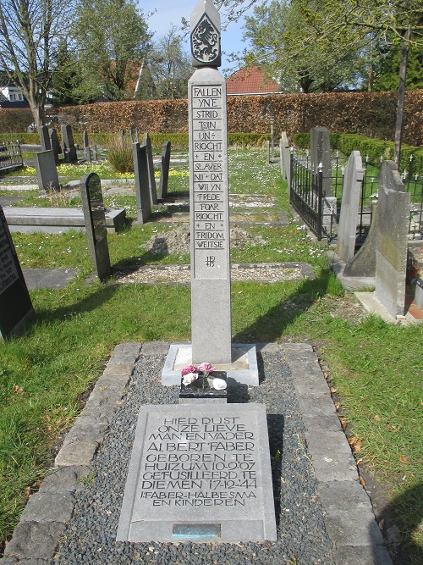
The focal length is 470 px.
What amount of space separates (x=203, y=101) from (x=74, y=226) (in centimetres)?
642

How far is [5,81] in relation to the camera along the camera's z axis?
29.2m

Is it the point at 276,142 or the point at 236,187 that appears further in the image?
the point at 276,142

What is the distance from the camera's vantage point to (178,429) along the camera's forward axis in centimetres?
295

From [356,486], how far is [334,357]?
1653 millimetres

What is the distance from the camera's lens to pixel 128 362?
4426mm

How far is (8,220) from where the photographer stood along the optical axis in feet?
30.7

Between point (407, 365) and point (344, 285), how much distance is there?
211 centimetres

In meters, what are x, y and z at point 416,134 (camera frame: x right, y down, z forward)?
(8.73, -6.30, 19.86)

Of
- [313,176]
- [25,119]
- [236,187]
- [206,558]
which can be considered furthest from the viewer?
[25,119]

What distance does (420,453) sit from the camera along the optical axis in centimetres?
306

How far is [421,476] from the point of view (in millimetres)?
2877

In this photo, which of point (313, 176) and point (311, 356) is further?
point (313, 176)

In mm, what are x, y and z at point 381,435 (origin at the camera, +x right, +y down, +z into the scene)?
(1182, 1067, 3252)

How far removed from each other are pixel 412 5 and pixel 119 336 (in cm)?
813

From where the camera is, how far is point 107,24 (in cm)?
3688

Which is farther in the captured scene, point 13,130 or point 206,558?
point 13,130

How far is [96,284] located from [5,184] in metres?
11.6

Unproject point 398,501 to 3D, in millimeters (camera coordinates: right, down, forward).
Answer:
(1090, 1275, 2727)

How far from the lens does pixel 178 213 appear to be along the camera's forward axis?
10641mm

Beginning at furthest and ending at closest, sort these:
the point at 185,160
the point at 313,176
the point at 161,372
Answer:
the point at 185,160, the point at 313,176, the point at 161,372

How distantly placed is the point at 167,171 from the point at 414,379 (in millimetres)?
9607

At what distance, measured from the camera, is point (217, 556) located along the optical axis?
7.93 feet
